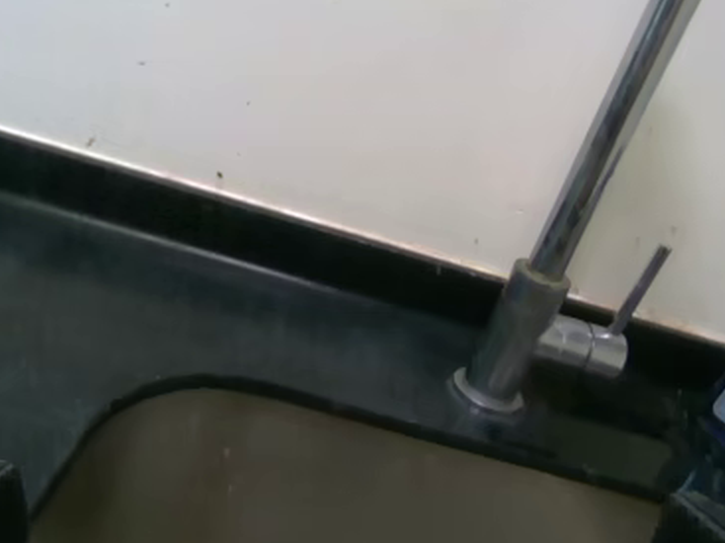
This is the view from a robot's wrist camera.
Distance from the claw tips to the faucet at pixel (528, 332) is estimated at 14 inches.
